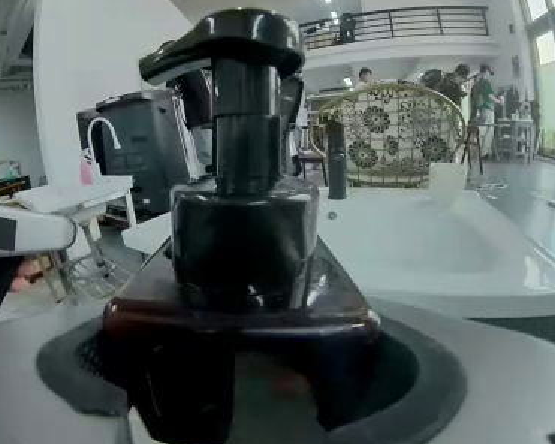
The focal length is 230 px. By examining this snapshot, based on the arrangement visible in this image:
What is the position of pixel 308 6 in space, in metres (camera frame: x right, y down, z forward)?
(1.000, -5.294, 4.154)

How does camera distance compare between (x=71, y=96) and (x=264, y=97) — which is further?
(x=71, y=96)

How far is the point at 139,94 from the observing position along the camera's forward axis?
3.814 feet

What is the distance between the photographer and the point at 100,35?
4.910 ft

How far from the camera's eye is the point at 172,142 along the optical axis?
4.817ft

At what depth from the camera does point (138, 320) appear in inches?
2.74

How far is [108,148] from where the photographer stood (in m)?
1.316

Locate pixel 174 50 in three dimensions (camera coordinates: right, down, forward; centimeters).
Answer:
(-4.0, -6.8, 6.7)

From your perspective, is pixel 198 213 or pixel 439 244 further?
pixel 439 244

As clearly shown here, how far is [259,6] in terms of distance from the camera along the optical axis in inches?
168.63

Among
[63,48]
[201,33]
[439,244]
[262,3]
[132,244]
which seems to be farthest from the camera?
[262,3]

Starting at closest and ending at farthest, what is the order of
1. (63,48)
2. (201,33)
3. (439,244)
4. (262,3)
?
(201,33) < (439,244) < (63,48) < (262,3)

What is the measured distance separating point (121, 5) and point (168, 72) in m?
3.560

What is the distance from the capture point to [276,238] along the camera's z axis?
7.8 cm

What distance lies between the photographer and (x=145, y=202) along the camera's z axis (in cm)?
143.6

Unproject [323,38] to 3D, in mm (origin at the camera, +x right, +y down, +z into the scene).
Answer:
(1358, -4626, 4648)

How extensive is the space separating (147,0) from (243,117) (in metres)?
4.041

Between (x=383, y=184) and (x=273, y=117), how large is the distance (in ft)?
2.315

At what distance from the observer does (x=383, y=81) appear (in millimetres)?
485

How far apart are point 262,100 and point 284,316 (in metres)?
0.076

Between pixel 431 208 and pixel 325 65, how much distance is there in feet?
19.013

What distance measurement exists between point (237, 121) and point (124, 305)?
0.266ft

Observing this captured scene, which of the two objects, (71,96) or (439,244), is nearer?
(439,244)
